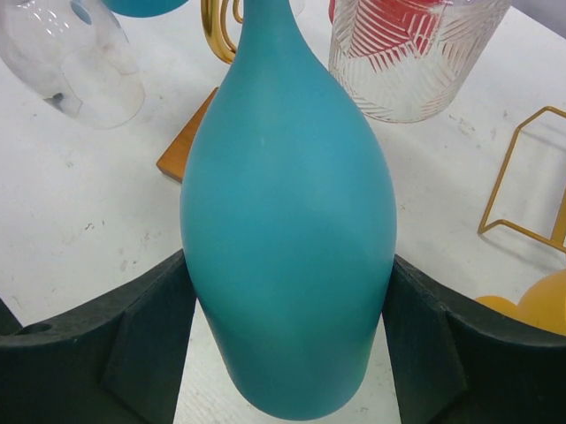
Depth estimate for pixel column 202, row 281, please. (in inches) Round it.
around 4 inches

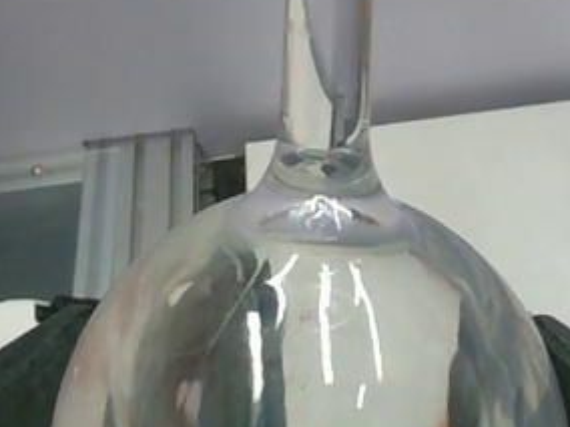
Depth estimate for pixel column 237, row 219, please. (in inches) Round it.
around 4 inches

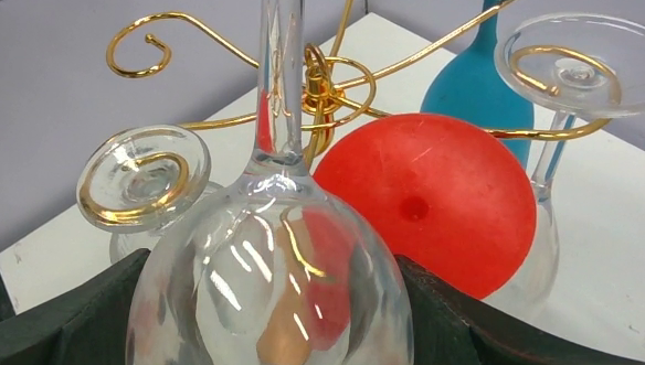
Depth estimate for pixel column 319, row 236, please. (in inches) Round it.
around 4 inches

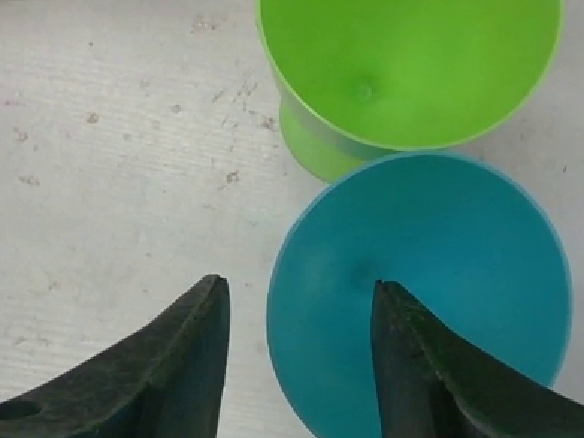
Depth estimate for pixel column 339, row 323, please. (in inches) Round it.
around 7 inches

